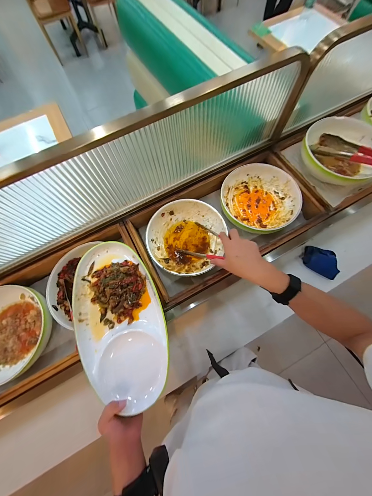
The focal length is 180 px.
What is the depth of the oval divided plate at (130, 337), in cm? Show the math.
Edge pixels: (102, 242), (136, 415)
Physical size ≈ 40.3 cm
Apparent size = √((136 - 102)² + (415 - 242)²) = 176 px
Depth = focal length · physical size / apparent size = 180 · 40.3 / 176 = 41.2 cm
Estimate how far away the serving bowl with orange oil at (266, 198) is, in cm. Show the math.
Edge pixels: (220, 198), (302, 198)
Physical size ≈ 27.5 cm
Apparent size = 302 - 220 = 82 px
Depth = focal length · physical size / apparent size = 180 · 27.5 / 82 = 60.4 cm
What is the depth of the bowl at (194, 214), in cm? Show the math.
Edge pixels: (145, 231), (228, 231)
Physical size ≈ 25.8 cm
Apparent size = 228 - 145 = 83 px
Depth = focal length · physical size / apparent size = 180 · 25.8 / 83 = 56.0 cm
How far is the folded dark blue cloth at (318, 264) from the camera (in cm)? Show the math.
Edge pixels: (301, 254), (339, 272)
Physical size ≈ 16.3 cm
Apparent size = √((339 - 301)² + (272 - 254)²) = 42 px
Depth = focal length · physical size / apparent size = 180 · 16.3 / 42 = 69.9 cm
